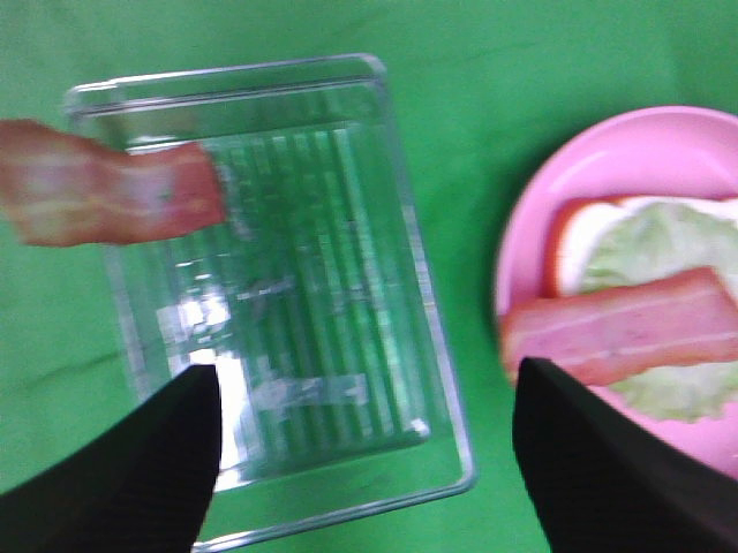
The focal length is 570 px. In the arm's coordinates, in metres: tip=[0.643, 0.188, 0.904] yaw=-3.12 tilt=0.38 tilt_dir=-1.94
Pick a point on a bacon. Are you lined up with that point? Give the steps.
Bacon: at (608, 334)
Going straight down, the gripper lands at: (308, 309)
Error right in the image ~ 0.146 m
Error up in the image ~ -0.008 m
Image right, in the arm's axes = (cos(yaw), sin(yaw)) = (cos(-3.12), sin(-3.12)) = (-1.000, -0.022)
Image up, in the arm's axes = (-sin(yaw), cos(yaw)) = (0.022, -1.000)
Move = error right * image right + error up * image up = 0.146 * (-1.000, -0.022) + (-0.008) * (0.022, -1.000) = (-0.146, 0.005) m
Target = tip + move = (0.643, 0.188) + (-0.146, 0.005) = (0.497, 0.193) m
Distance to move = sqrt((-0.146)**2 + 0.005**2) = 0.146 m
Lined up (within 0.02 m)? 0.146 >= 0.02, so no
